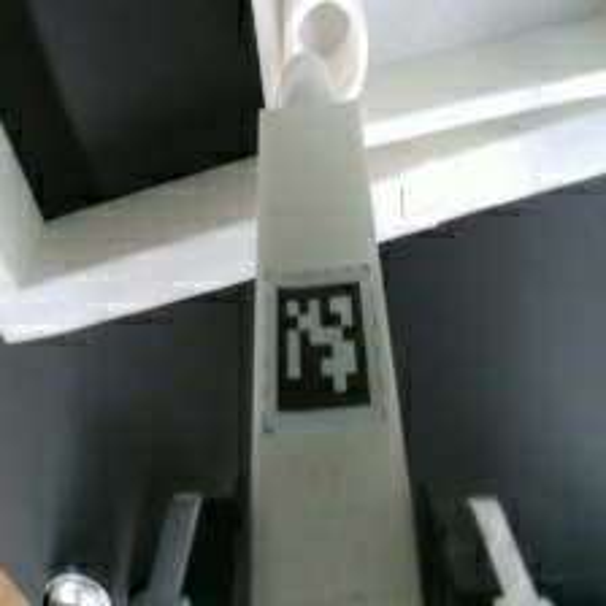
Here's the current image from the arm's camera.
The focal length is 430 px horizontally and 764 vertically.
Please compare the surface at (591, 417) and the surface at (564, 301) and say which is nearer to the camera.

The surface at (564, 301)

If I'm looking through this camera, how far away is the surface at (198, 212)?

211 mm

how much behind the surface at (12, 188) is the surface at (160, 417)

90 mm

How far away does the surface at (504, 28) sit from the point where this was shot?

194 mm

